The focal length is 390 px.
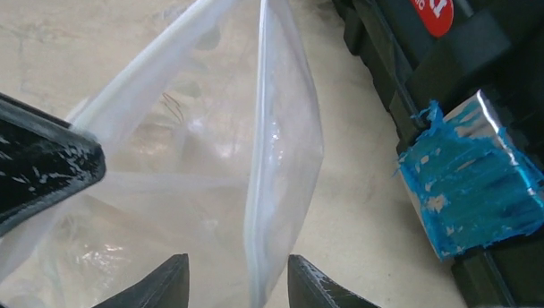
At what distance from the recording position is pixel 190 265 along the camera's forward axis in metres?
0.300

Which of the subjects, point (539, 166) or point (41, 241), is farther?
point (41, 241)

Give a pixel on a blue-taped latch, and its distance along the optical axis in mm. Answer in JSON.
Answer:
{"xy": [475, 174], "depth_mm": 192}

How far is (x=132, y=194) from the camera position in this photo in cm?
31.8

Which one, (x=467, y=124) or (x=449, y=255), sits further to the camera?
(x=449, y=255)

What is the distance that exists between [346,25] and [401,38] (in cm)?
12.3

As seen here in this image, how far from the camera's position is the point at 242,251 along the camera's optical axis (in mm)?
302

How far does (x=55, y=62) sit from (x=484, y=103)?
0.372 meters

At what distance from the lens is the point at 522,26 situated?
6.61 inches

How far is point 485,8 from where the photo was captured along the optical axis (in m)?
0.182

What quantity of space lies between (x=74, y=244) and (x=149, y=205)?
2.71 inches

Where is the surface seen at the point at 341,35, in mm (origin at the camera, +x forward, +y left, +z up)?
(381, -65, 113)

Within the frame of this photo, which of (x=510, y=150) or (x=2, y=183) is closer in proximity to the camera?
(x=2, y=183)

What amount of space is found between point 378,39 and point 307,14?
0.481 feet

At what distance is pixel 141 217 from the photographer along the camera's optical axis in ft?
1.026

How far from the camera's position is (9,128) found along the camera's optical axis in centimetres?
9.3

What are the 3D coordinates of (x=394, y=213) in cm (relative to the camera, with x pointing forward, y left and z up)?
(31.6, -9.6, -4.8)

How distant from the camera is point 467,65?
0.609ft
